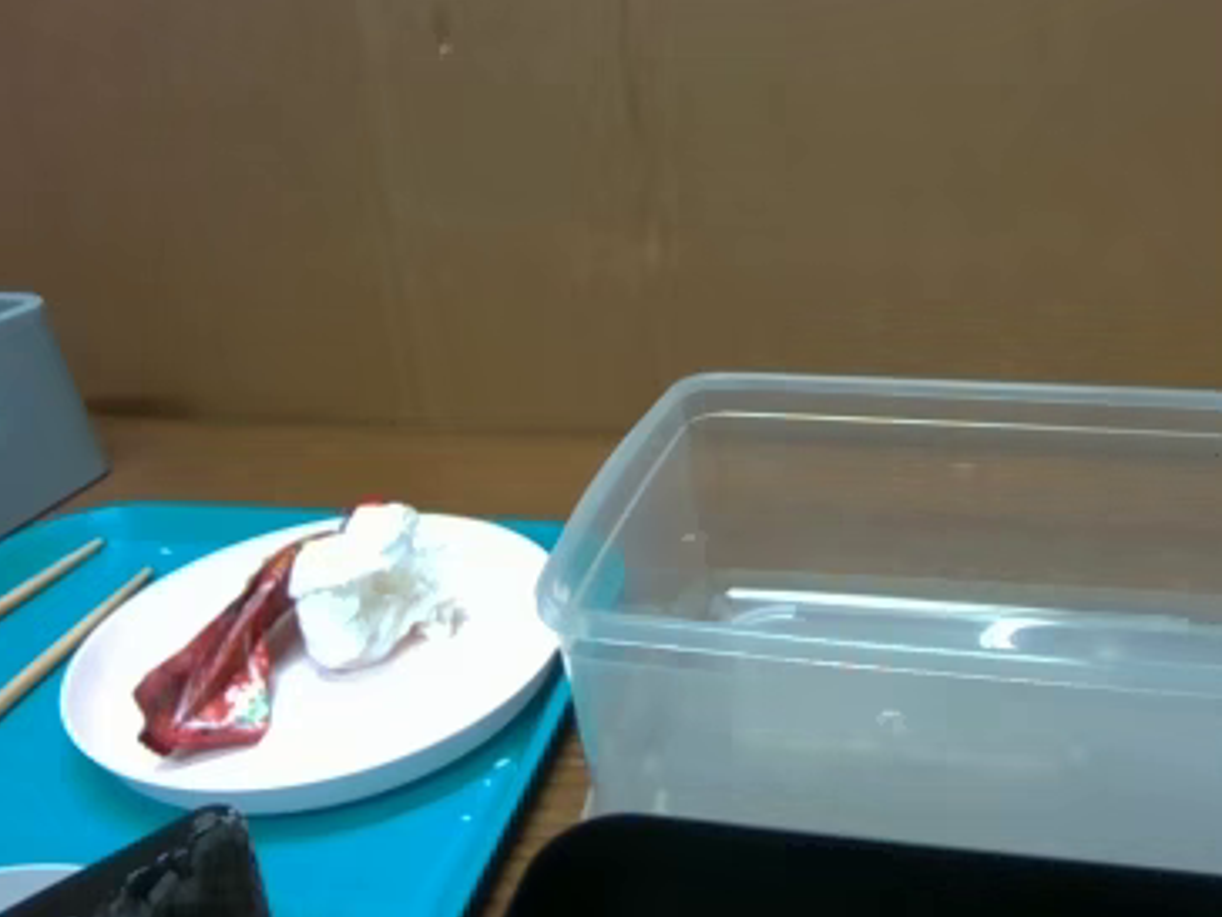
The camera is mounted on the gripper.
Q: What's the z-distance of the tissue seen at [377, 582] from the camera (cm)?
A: Close to 42.4 cm.
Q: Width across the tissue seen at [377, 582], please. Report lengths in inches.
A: The tissue seen at [377, 582]: about 2.3 in.
